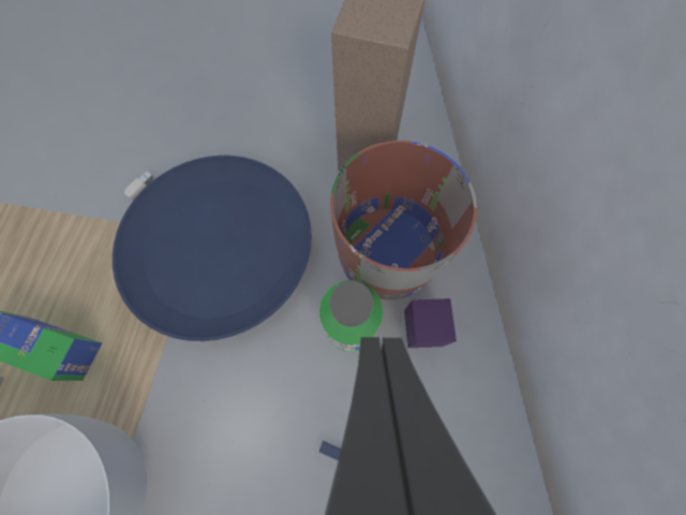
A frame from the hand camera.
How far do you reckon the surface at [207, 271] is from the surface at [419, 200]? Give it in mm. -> 225
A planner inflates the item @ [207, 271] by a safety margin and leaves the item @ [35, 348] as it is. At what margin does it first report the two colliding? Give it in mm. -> 41
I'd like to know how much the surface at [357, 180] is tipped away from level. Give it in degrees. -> 89
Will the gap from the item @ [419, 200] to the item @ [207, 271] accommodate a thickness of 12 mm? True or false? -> True.
